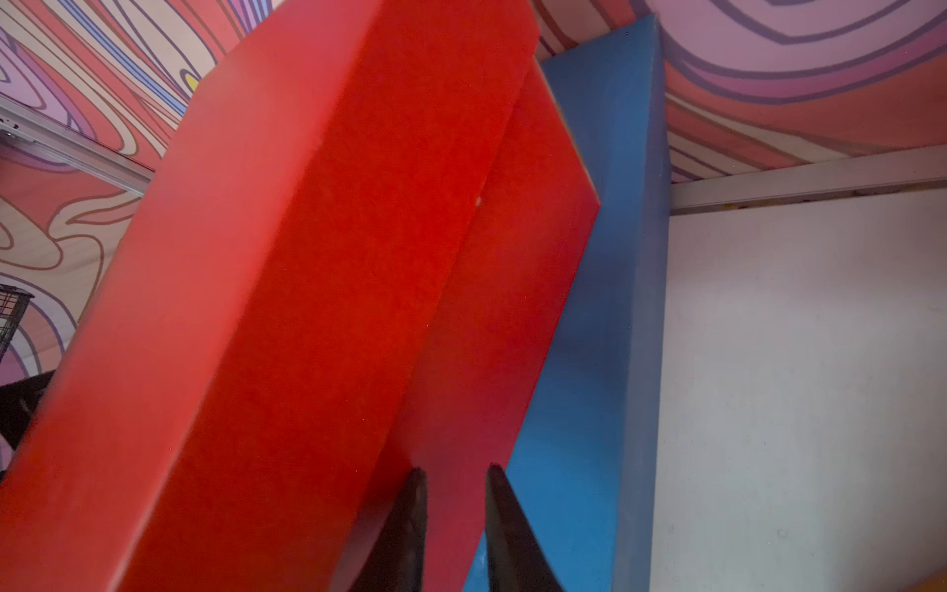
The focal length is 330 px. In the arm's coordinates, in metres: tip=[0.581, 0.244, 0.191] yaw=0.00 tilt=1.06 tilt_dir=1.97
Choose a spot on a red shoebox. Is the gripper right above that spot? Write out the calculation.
Red shoebox: at (281, 281)
Going straight down, the gripper lands at: (536, 483)
Error right in the image ≈ 0.006 m (as if seen from straight overhead; perspective puts the point's pixel left of the landing spot)
Error up in the image ≈ 0.030 m
Image right, in the arm's axes = (cos(yaw), sin(yaw)) = (cos(0.00), sin(0.00)) = (1.000, 0.000)
Image up, in the arm's axes = (-sin(yaw), cos(yaw)) = (0.000, 1.000)
Move = error right × image right + error up × image up = 0.006 × (1.000, 0.000) + 0.030 × (0.000, 1.000) = (0.006, 0.030) m
Goal = tip + move = (0.581, 0.244) + (0.006, 0.030) = (0.587, 0.274) m
Length of the move = √(0.006² + 0.030²) = 0.031 m
Lined up (within 0.02 m)? 0.031 ≥ 0.02, so no
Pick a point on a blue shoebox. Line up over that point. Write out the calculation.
Blue shoebox: at (604, 308)
Going straight down, the gripper lands at: (536, 483)
Error right in the image ≈ 0.039 m
Error up in the image ≈ 0.062 m
Image right, in the arm's axes = (cos(yaw), sin(yaw)) = (cos(0.00), sin(0.00)) = (1.000, 0.000)
Image up, in the arm's axes = (-sin(yaw), cos(yaw)) = (0.000, 1.000)
Move = error right × image right + error up × image up = 0.039 × (1.000, 0.000) + 0.062 × (0.000, 1.000) = (0.039, 0.062) m
Goal = tip + move = (0.581, 0.244) + (0.039, 0.062) = (0.620, 0.306) m
Length of the move = √(0.039² + 0.062²) = 0.073 m
Lined up already (within 0.02 m)? 0.073 ≥ 0.02, so no
